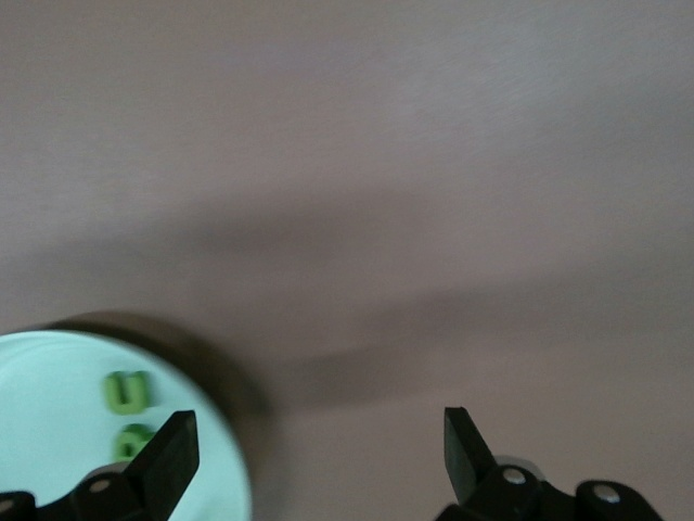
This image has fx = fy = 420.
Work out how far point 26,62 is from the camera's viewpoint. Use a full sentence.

Looking through the camera, point 26,62 is about 20.9 cm away.

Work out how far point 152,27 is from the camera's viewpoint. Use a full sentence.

Looking through the camera, point 152,27 is about 20.2 cm away.

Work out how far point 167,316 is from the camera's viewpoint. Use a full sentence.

Looking through the camera, point 167,316 is about 23.8 cm away.

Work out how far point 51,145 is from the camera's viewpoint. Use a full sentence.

Looking through the camera, point 51,145 is about 21.8 cm away.

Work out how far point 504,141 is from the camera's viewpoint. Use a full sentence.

Looking through the camera, point 504,141 is about 20.7 cm away.

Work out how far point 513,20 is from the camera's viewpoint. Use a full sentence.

Looking through the camera, point 513,20 is about 19.3 cm away.

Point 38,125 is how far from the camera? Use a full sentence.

Point 38,125 lies at roughly 21.6 cm from the camera.

